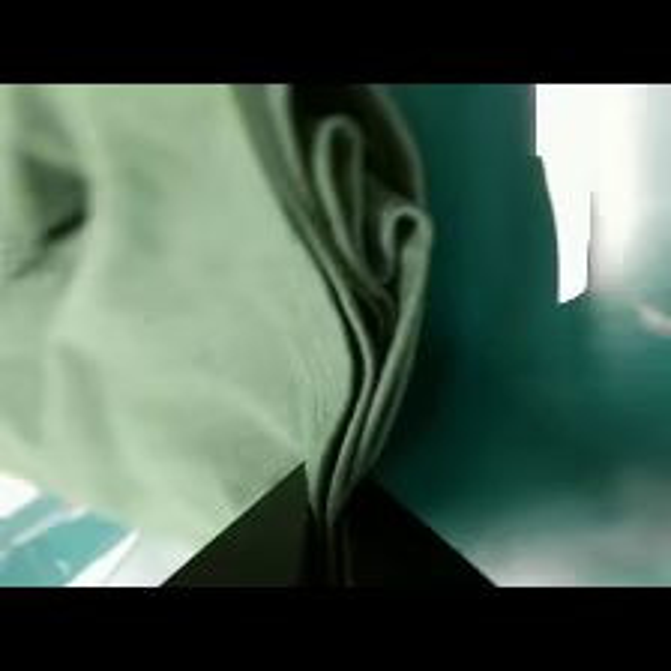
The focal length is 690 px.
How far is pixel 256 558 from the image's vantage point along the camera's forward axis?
0.373 ft

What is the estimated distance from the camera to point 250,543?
0.392 ft
